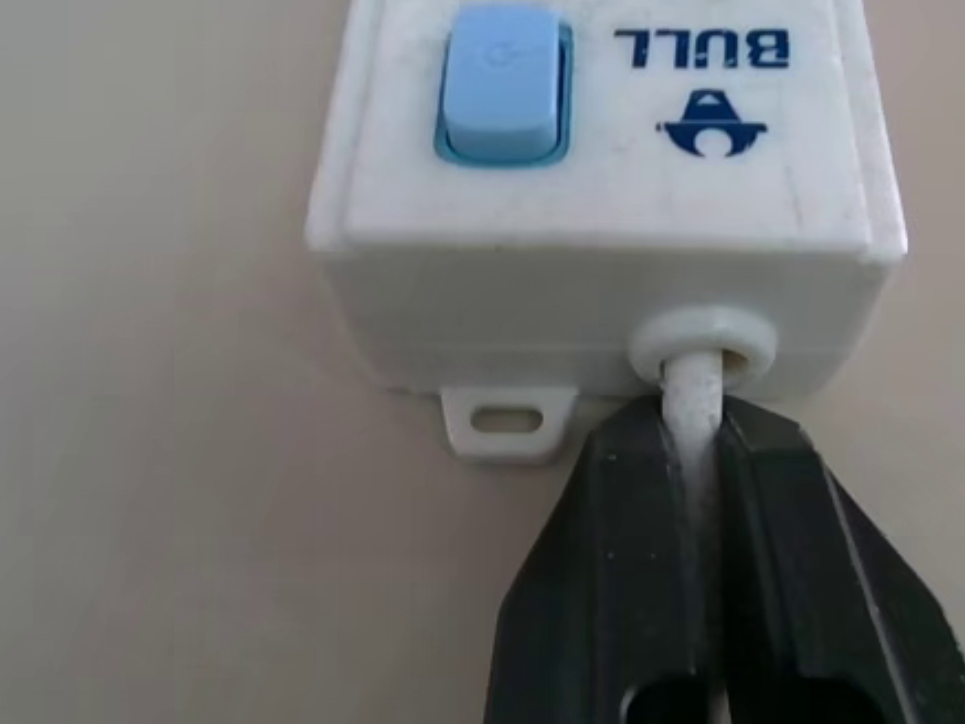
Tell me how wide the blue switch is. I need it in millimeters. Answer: Roughly 12 mm.
